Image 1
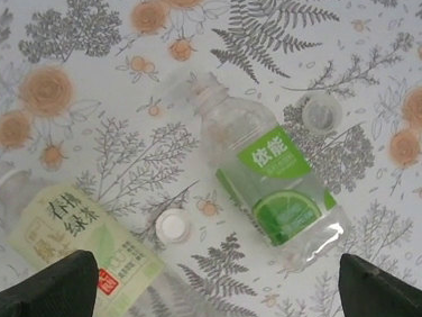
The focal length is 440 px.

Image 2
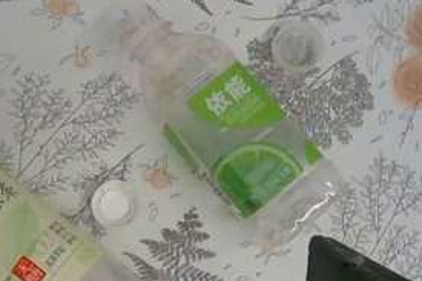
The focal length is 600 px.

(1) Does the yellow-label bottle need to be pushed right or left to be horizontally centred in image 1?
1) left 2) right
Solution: 2
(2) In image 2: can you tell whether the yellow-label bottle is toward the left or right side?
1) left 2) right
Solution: 1
